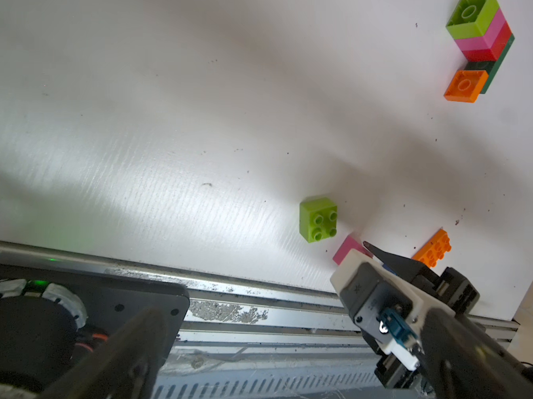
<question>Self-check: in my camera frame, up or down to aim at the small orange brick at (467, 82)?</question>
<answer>That's a move up.</answer>
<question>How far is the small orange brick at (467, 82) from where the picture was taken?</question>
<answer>Around 11.4 inches.</answer>
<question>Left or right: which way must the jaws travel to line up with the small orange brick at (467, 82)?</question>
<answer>I'd say right.</answer>
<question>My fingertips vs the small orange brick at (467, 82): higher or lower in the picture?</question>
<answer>In the picture, the fingertips appear lower than the small orange brick at (467, 82).</answer>
